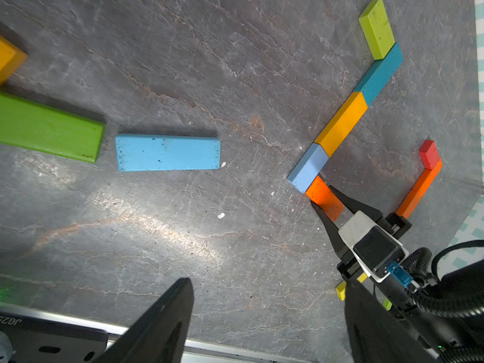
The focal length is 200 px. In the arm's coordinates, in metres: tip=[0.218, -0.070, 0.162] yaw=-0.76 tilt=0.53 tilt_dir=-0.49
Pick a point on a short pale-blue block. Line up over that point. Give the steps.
Short pale-blue block: pixel (146, 153)
Going straight down, the gripper lands at: (197, 183)
Gap right in the picture ≈ -0.041 m
Gap up in the picture ≈ 0.039 m
Picture right, in the arm's axes = (cos(yaw), sin(yaw)) = (cos(-0.76), sin(-0.76)) = (0.725, -0.689)
Picture up, in the arm's axes = (-sin(yaw), cos(yaw)) = (0.689, 0.725)
Move = gap right · picture right + gap up · picture up = -0.041 · (0.725, -0.689) + 0.039 · (0.689, 0.725) = (-0.003, 0.057) m
Target = tip + move = (0.218, -0.070) + (-0.003, 0.057) = (0.215, -0.013) m
Distance to move = √((-0.003)² + 0.057²) = 0.057 m
Lined up already (within 0.02 m)? 0.057 ≥ 0.02, so no
